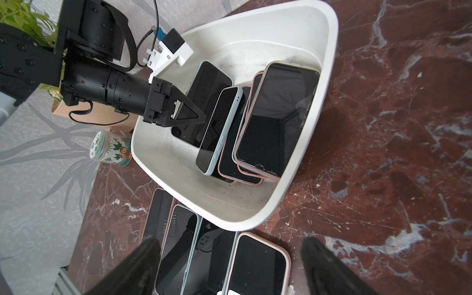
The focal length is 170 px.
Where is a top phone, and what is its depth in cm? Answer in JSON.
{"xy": [272, 126], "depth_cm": 22.7}
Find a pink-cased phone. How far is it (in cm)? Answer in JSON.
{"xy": [276, 247], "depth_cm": 21.2}
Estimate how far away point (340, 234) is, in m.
0.188
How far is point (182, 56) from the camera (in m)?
0.277
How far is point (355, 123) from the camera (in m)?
0.209
